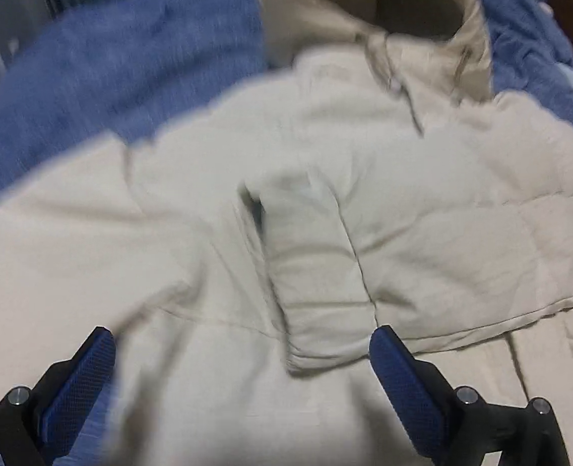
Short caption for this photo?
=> Gripper over a pale garment
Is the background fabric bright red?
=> No, it's blue
Is the jacket near x=424, y=228 more than 30 cm from where the picture was taken?
=> No
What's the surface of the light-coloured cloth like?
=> It is plain and creased, with visible seams and folds.
The spot at pixel x=346, y=4 is how far from the camera? (Unit: centimetres)
=> 28.5
